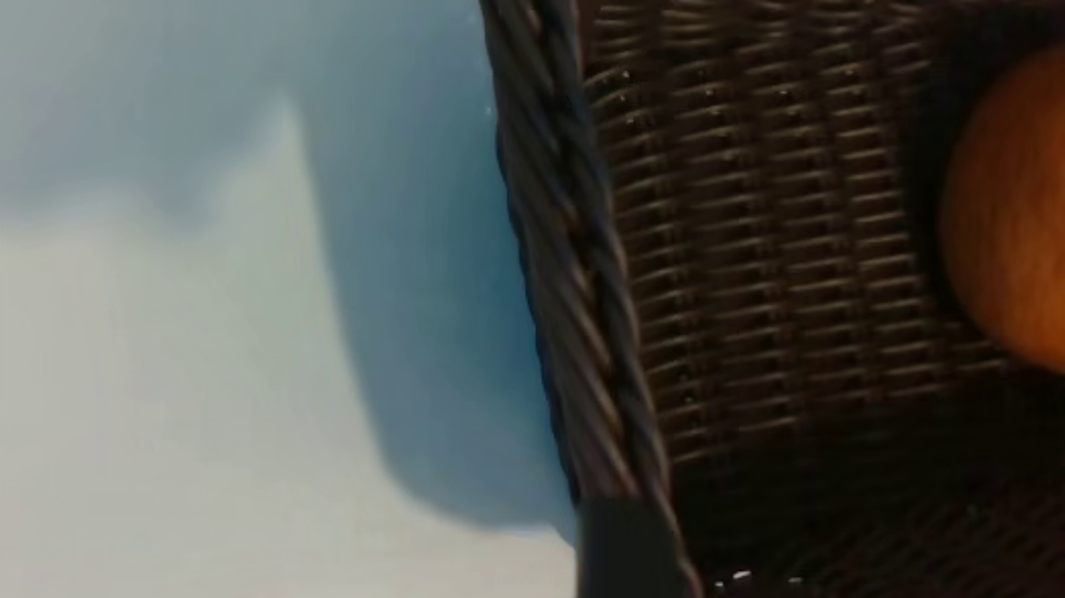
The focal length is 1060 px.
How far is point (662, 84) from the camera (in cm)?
22.3
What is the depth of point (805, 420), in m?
0.226
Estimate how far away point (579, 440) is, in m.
0.153
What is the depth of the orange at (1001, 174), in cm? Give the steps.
Actual size ≈ 5.8 cm
Edges: (1001, 78), (1001, 344)
Apparent size = 344 - 78 = 266 px
Distance from the camera = focal length × actual size / apparent size = 1060 × 5.8 / 266 = 23.1 cm
